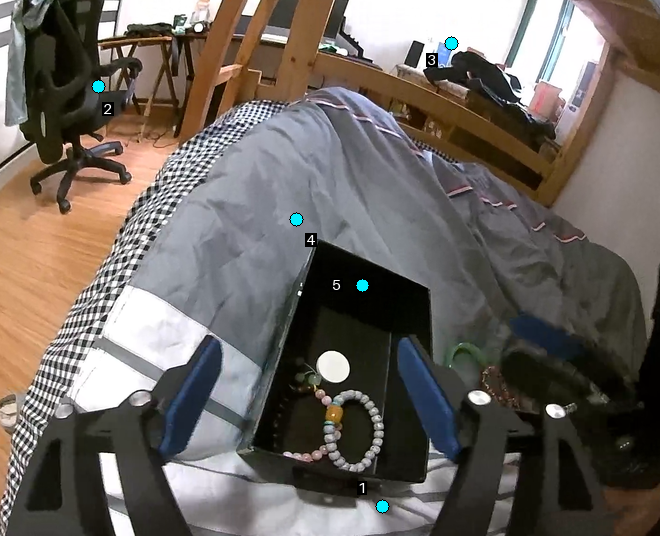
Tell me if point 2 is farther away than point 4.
yes
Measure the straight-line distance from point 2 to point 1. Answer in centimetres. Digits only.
143.6
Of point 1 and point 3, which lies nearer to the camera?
point 1
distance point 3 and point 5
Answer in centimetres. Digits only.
211.7
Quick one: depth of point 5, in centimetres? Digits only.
26.9
